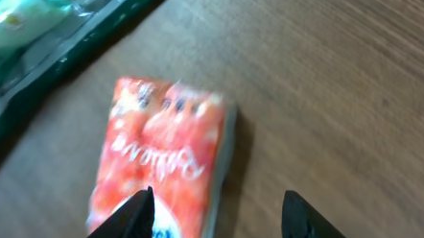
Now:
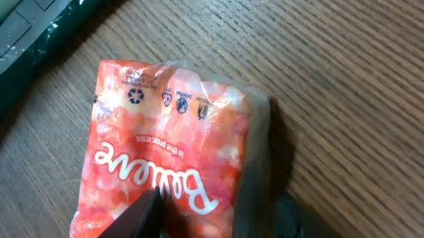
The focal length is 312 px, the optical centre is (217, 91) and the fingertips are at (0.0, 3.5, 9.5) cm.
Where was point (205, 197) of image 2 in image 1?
[194, 167]
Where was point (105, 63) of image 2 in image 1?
[122, 79]
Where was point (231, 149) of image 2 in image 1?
[213, 133]
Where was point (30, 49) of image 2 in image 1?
[49, 69]
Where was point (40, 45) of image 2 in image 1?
[57, 67]
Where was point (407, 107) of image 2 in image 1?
[319, 111]
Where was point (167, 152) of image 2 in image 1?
[166, 139]
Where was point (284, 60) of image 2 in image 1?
[243, 81]
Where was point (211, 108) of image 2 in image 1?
[200, 108]
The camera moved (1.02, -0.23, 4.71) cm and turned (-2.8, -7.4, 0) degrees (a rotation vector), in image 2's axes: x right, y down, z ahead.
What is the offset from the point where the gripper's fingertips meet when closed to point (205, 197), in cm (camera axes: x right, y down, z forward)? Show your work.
Match in image 1: (194, 167)
Lens distortion: small
With the camera's turn undone = (194, 167) rotated by (2.8, 7.4, 0) degrees = (234, 151)
Disparity in y = 151 - 197 = -46 px
Pixels from centre = 151 - 91 = 60 px
Depth = (focal length · move down - pixels from centre · move ahead) / disparity = (312 · (-0.23) - 60 · 4.71) / (-46) = (-71.76 - 282.6) / (-46) = -354.36 / (-46) = 7.7 cm
Right of the camera = (x - centre x) · depth / focal length = (205 - 217) · 7.7 / 312 = -0.3 cm
Down from the camera = (y - centre y) · depth / focal length = (197 - 91) · 7.7 / 312 = 2.6 cm
Offset = (right, down, depth) - fingertips = (-0.3, 2.6, 7.7) - (0.0, 3.5, 9.5) = (-0.3, -0.9, -1.8) cm
Would the fingertips close on that exact spot? maybe
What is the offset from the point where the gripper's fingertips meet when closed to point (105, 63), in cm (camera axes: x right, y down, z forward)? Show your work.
Match in image 1: (122, 79)
Lens distortion: small
With the camera's turn undone = (122, 79) rotated by (2.8, 7.4, 0) degrees = (164, 64)
Disparity in x = 164 - 105 = 59 px
Pixels from centre = 164 - 217 = -53 px
Depth = (focal length · move right - pixels from centre · move ahead) / disparity = (312 · 1.02 - (-53) · 4.71) / 59 = (318.24 - (-249.63)) / 59 = 567.87 / 59 = 9.6 cm
Right of the camera = (x - centre x) · depth / focal length = (105 - 217) · 9.6 / 312 = -3.4 cm
Down from the camera = (y - centre y) · depth / focal length = (63 - 91) · 9.6 / 312 = -0.9 cm
Offset = (right, down, depth) - fingertips = (-3.4, -0.9, 9.6) - (0.0, 3.5, 9.5) = (-3.4, -4.4, 0.1) cm
Would the fingertips close on that exact spot? no
